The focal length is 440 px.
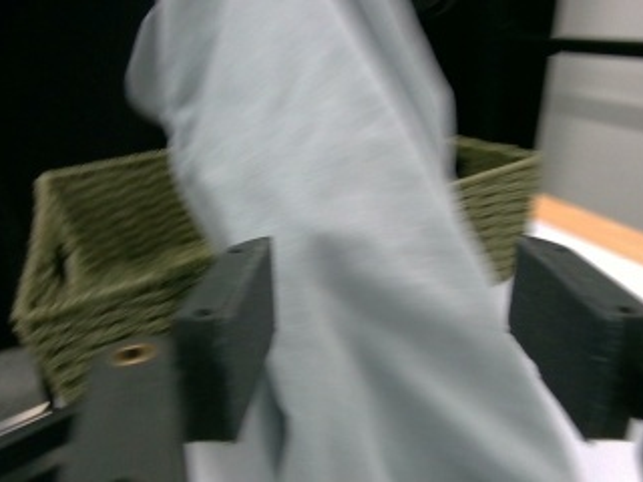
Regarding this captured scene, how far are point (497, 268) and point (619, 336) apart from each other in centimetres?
33.3

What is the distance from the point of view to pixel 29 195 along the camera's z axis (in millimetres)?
952

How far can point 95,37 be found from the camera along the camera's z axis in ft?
3.00

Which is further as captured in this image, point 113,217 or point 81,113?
point 81,113

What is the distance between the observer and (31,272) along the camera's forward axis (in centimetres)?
27.4

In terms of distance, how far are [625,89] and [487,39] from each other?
0.46m

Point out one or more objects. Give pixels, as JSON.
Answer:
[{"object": "cloth", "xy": [364, 264]}]

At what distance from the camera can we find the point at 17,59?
2.819 ft

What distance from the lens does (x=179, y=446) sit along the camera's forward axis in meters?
0.05

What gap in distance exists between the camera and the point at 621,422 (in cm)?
7.1

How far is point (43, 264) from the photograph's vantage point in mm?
302

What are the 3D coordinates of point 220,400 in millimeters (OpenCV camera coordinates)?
(-17, 27, 74)

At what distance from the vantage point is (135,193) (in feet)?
1.56

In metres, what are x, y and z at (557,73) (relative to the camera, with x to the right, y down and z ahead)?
(0.826, -0.587, 1.456)

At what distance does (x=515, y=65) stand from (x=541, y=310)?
1.51 m

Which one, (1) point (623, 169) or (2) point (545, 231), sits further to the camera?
(1) point (623, 169)

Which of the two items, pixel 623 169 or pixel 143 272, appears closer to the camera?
pixel 143 272

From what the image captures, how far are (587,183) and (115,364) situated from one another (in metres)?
1.71
